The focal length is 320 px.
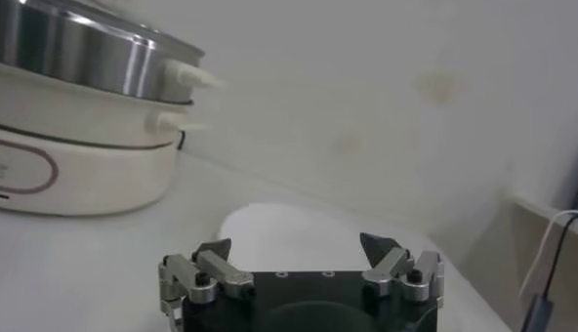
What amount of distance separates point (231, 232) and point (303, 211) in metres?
0.17

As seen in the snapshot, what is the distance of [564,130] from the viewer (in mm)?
707

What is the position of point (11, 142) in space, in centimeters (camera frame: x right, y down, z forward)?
(-27.5, -2.4, 30.9)

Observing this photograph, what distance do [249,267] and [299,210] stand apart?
0.648 ft

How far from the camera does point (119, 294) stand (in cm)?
27.9

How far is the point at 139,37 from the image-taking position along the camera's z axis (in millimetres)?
333

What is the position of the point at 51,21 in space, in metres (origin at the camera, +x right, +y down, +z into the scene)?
(-0.224, -0.136, 0.296)

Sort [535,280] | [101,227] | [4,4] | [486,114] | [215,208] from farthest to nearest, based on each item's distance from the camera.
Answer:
1. [486,114]
2. [535,280]
3. [215,208]
4. [101,227]
5. [4,4]

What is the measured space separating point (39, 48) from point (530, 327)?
2.474ft

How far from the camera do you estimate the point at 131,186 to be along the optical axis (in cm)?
38.4

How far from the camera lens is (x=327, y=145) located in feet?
2.40

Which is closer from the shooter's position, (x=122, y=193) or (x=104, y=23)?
(x=104, y=23)

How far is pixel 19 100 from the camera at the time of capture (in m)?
0.30

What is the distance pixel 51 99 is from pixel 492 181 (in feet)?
2.69

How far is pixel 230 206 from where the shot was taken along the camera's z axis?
0.54 meters

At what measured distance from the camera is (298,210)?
0.54m

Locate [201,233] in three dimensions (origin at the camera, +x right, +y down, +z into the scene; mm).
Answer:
(-116, 90, 425)

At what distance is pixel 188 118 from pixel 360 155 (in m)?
0.43

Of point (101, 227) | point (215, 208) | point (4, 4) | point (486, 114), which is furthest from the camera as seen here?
point (486, 114)

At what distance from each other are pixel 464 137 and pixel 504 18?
0.25 metres

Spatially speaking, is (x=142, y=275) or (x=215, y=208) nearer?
(x=142, y=275)

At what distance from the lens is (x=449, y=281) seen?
537mm

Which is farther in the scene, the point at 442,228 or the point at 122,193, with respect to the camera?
the point at 442,228
